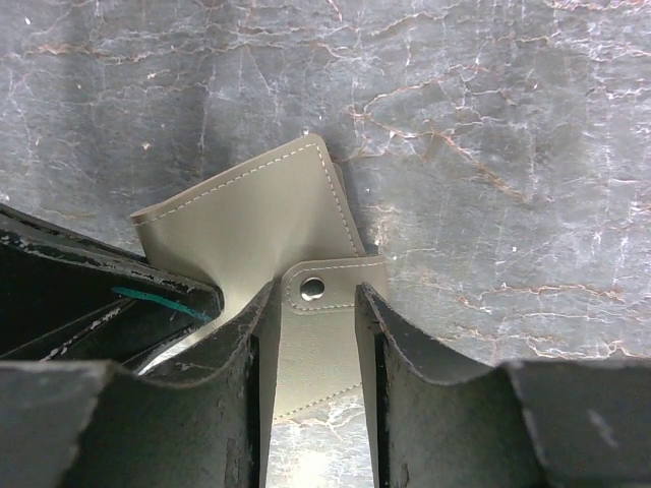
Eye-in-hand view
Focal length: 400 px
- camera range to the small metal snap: 15.1 centimeters
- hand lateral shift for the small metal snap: 0.2 centimeters left
